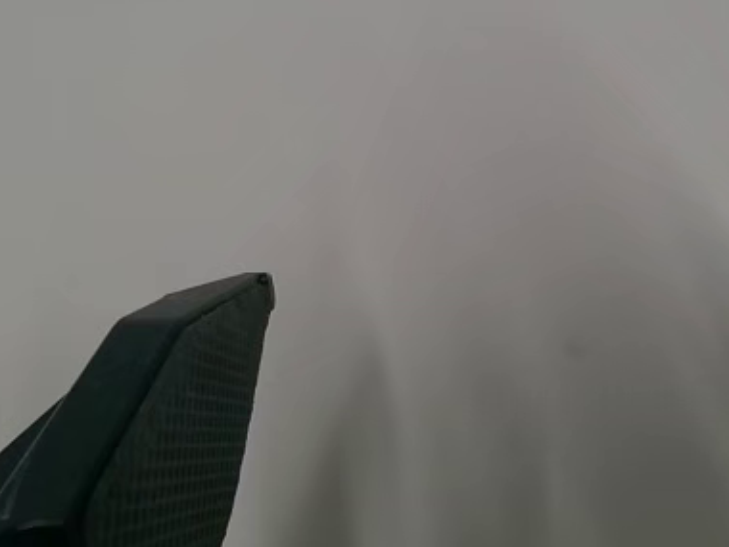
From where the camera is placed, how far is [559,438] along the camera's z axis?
0.13 meters

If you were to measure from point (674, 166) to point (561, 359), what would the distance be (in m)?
0.06

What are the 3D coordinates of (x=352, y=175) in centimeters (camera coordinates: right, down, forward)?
(-0.3, -2.2, 17.2)

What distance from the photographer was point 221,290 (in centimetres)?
9.4

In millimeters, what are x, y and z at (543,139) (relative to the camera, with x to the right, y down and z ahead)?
(42, -31, 172)

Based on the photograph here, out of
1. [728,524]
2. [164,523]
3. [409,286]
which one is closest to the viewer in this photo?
[164,523]

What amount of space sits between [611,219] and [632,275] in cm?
1.5

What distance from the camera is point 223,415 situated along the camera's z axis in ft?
0.29

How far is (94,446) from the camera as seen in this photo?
65 millimetres

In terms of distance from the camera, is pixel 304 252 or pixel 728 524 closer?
pixel 728 524

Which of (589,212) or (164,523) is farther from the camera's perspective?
(589,212)

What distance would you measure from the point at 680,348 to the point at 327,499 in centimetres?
7.0

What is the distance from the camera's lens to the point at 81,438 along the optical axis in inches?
2.59

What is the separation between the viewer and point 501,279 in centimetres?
15.3

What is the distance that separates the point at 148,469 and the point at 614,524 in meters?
0.08

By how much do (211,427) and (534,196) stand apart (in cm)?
10.1

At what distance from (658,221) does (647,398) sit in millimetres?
42

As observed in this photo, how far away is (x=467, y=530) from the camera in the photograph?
126mm

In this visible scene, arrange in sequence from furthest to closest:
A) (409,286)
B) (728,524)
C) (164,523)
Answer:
1. (409,286)
2. (728,524)
3. (164,523)

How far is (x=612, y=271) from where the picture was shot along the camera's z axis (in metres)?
0.15

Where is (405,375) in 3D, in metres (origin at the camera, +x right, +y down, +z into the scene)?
(0.008, 0.019, 0.144)

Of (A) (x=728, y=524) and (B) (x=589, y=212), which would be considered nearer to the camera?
(A) (x=728, y=524)

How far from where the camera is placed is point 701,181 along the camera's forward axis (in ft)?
0.53
